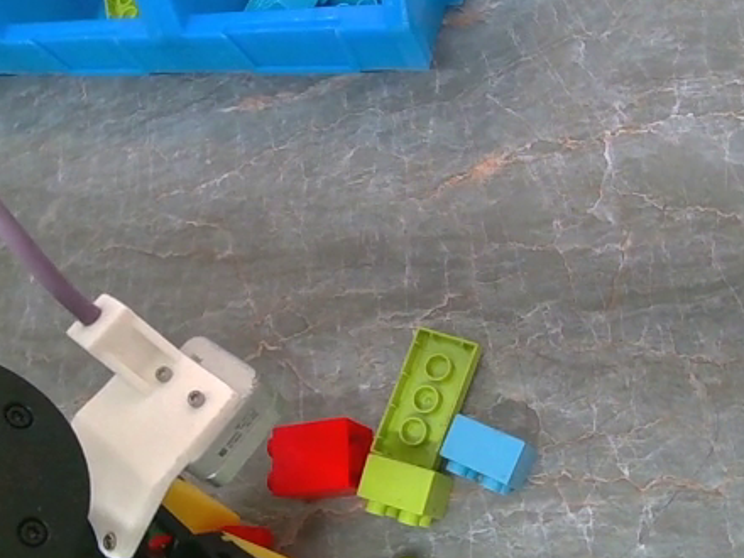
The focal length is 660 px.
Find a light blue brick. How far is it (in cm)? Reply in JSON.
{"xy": [482, 455], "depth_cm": 27.3}
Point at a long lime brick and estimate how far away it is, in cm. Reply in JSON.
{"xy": [442, 362], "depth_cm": 31.4}
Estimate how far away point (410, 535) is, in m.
0.305
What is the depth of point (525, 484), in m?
0.294
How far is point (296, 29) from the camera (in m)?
0.341
